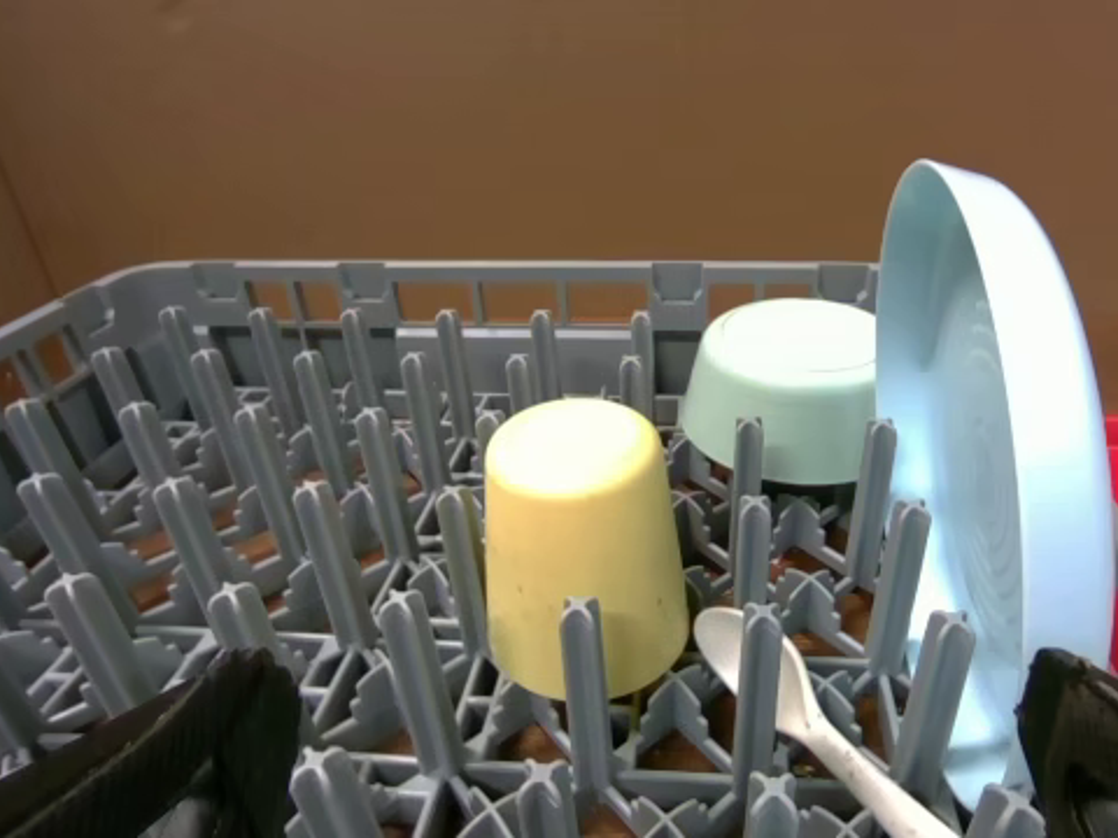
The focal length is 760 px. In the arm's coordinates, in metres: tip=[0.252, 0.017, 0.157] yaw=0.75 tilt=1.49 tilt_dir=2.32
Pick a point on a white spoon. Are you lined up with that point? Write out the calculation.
White spoon: pixel (811, 727)
Spot straight below the gripper: below the picture
Error right in the picture: about 0.047 m
Error up in the picture: about 0.094 m
Picture right, in the arm's axes = (cos(yaw), sin(yaw)) = (cos(0.75), sin(0.75)) = (0.732, 0.682)
Picture up, in the arm's axes = (-sin(yaw), cos(yaw)) = (-0.682, 0.732)
Move = error right * picture right + error up * picture up = 0.047 * (0.732, 0.682) + 0.094 * (-0.682, 0.732) = (-0.030, 0.101) m
Target = tip + move = (0.252, 0.017) + (-0.030, 0.101) = (0.222, 0.118) m
Distance to move = sqrt((-0.030)^2 + 0.101^2) = 0.105 m
Lined up (within 0.02 m)? 0.105 >= 0.02, so no
